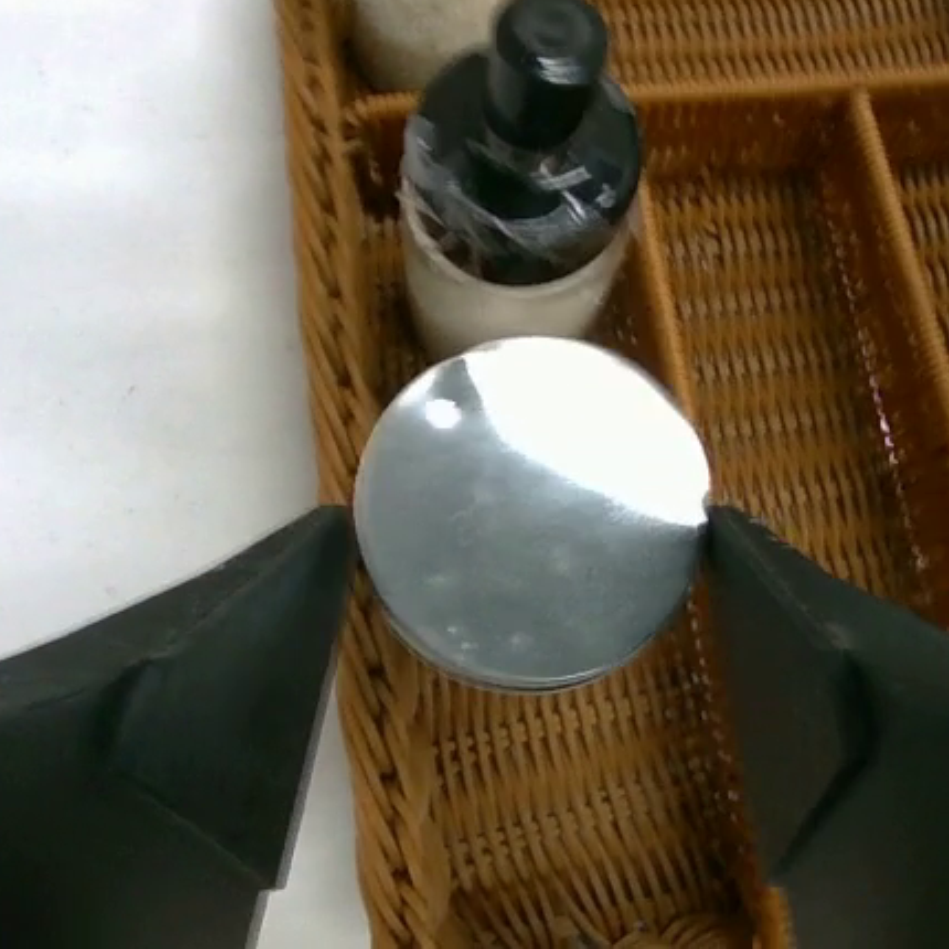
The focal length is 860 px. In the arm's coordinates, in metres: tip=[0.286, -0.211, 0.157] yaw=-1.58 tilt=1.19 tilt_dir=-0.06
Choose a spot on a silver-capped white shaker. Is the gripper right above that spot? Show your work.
Silver-capped white shaker: at (530, 513)
Going straight down, the gripper lands at: (523, 527)
Error right in the image ≈ 0.000 m
Error up in the image ≈ -0.001 m
Image right, in the arm's axes = (cos(yaw), sin(yaw)) = (cos(-1.58), sin(-1.58)) = (-0.009, -1.000)
Image up, in the arm's axes = (-sin(yaw), cos(yaw)) = (1.000, -0.009)
Move = error right · image right + error up · image up = 0.000 · (-0.009, -1.000) + (-0.001) · (1.000, -0.009) = (-0.001, 0.000) m
New position = tip + move = (0.286, -0.211) + (-0.001, 0.000) = (0.285, -0.211) m
Length of the move = √((-0.001)² + 0.000²) = 0.001 m
Lined up (within 0.02 m)? 0.001 < 0.02, so yes
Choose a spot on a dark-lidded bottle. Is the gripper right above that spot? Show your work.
Dark-lidded bottle: at (519, 166)
Going straight down, the gripper lands at: (523, 527)
Error right in the image ≈ 0.000 m
Error up in the image ≈ 0.086 m
Image right, in the arm's axes = (cos(yaw), sin(yaw)) = (cos(-1.58), sin(-1.58)) = (-0.009, -1.000)
Image up, in the arm's axes = (-sin(yaw), cos(yaw)) = (1.000, -0.009)
Move = error right · image right + error up · image up = 0.000 · (-0.009, -1.000) + 0.086 · (1.000, -0.009) = (0.086, -0.001) m
New position = tip + move = (0.286, -0.211) + (0.086, -0.001) = (0.372, -0.212) m
Length of the move = √(0.086² + (-0.001)²) = 0.086 m
Lined up (within 0.02 m)? 0.086 ≥ 0.02, so no
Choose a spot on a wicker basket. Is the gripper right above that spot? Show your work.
Wicker basket: at (921, 332)
Going straight down, the gripper lands at: (523, 527)
Error right in the image ≈ 0.133 m
Error up in the image ≈ 0.082 m
Image right, in the arm's axes = (cos(yaw), sin(yaw)) = (cos(-1.58), sin(-1.58)) = (-0.009, -1.000)
Image up, in the arm's axes = (-sin(yaw), cos(yaw)) = (1.000, -0.009)
Move = error right · image right + error up · image up = 0.133 · (-0.009, -1.000) + 0.082 · (1.000, -0.009) = (0.081, -0.134) m
New position = tip + move = (0.286, -0.211) + (0.081, -0.134) = (0.367, -0.345) m
Length of the move = √(0.081² + (-0.134)²) = 0.157 m
Lined up (within 0.02 m)? 0.157 ≥ 0.02, so no
